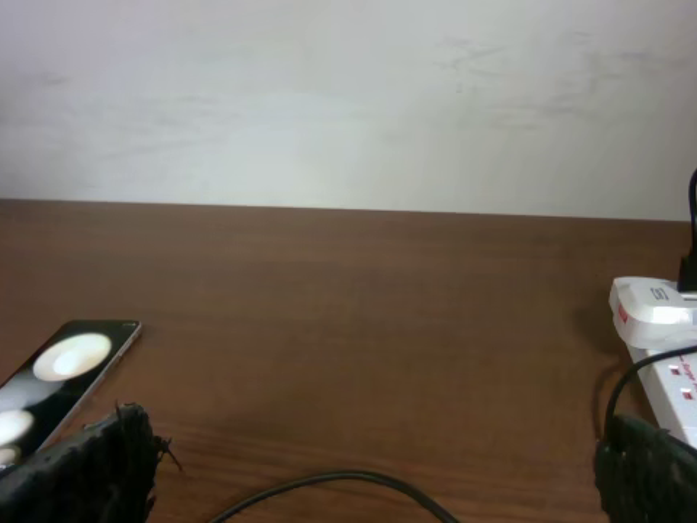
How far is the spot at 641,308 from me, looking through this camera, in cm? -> 31.9cm
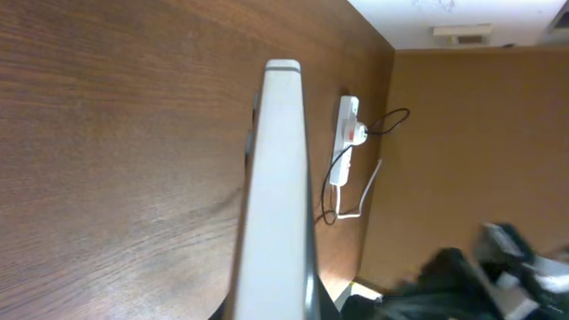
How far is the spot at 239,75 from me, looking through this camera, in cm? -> 39.9cm
